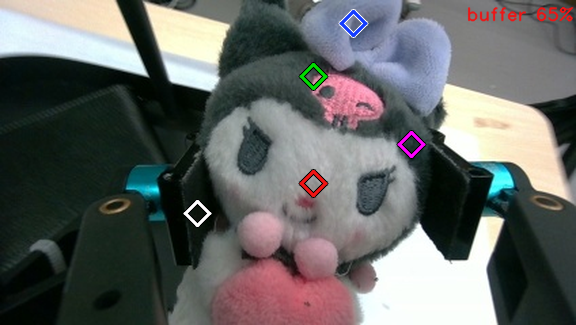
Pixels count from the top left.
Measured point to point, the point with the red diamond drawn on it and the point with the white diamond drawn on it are 33 mm apart.
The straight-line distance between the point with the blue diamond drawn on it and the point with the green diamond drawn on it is 20 mm.
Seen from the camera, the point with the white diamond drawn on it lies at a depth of 82 mm.
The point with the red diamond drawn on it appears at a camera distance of 77 mm.
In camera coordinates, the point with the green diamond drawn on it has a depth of 83 mm.
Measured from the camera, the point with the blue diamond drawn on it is 86 mm away.
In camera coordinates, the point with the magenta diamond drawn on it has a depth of 83 mm.
